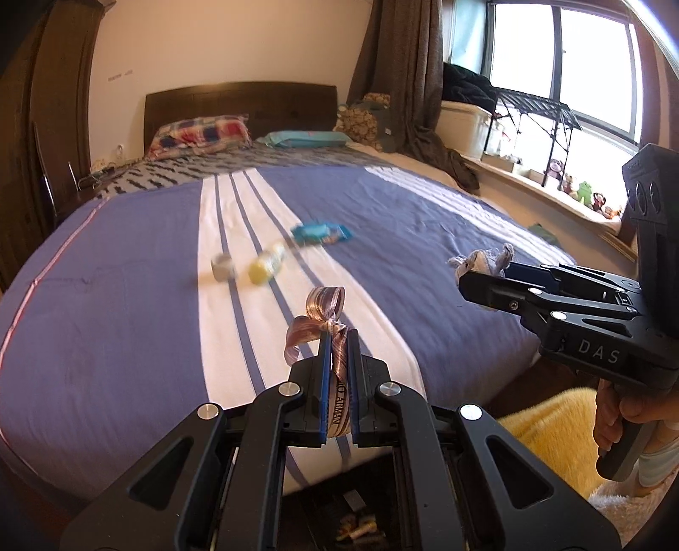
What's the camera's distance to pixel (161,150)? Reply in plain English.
Depth: 1125 mm.
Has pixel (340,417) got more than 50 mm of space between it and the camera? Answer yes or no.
Yes.
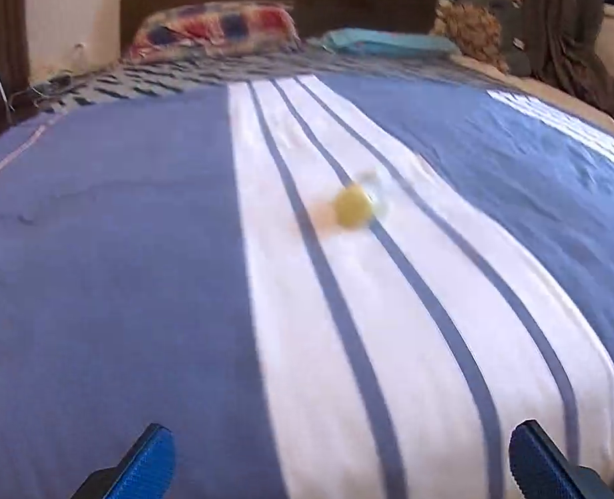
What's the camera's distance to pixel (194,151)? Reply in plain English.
Depth: 468 mm.
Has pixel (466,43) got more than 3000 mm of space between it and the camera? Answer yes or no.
No.
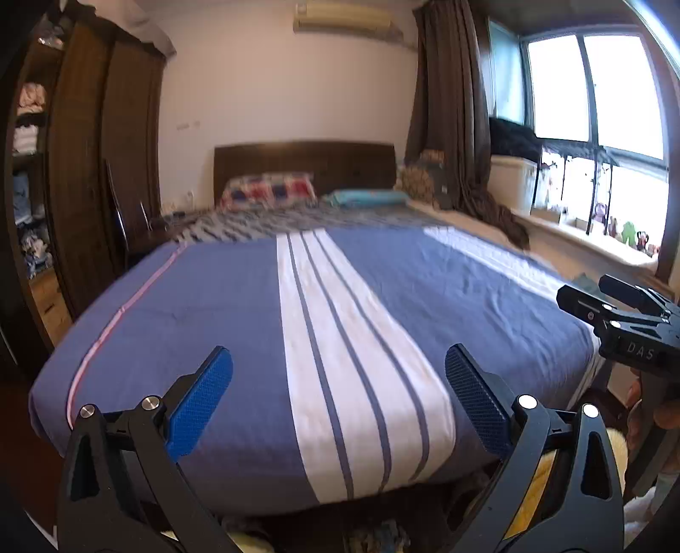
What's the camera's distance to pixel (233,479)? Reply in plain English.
Depth: 220 mm.
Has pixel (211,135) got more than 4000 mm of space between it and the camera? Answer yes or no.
No.
